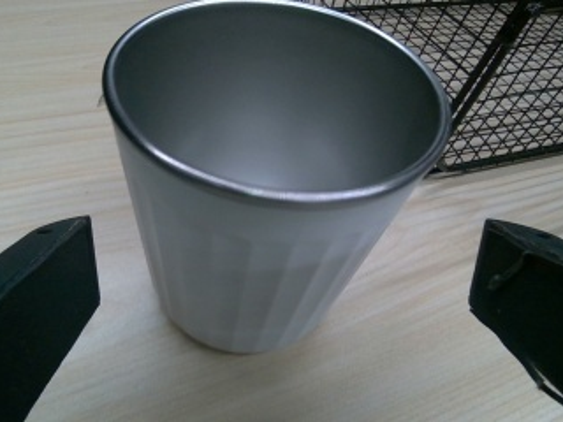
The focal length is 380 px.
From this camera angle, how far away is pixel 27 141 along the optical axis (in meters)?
0.202

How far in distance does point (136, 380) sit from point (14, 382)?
3.44 inches

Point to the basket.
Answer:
(526, 80)

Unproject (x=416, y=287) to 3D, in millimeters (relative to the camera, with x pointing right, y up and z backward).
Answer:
(63, -36, -184)

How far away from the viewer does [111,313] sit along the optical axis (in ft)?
0.498

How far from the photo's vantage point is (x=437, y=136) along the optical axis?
92mm

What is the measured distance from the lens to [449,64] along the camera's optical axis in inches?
12.80

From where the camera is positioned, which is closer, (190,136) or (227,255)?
(227,255)

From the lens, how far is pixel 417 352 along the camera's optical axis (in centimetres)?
16.4

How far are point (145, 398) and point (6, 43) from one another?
0.270 m

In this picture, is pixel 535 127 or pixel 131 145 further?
pixel 535 127

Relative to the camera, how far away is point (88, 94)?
0.774 feet

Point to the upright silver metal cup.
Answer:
(273,176)

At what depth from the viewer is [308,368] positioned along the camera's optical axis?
15.2 centimetres

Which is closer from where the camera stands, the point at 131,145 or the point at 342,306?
the point at 131,145

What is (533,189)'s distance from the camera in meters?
0.243

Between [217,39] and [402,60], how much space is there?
0.190 feet

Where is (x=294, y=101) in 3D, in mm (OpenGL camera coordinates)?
(5, 40, -141)

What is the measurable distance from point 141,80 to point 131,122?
0.124ft
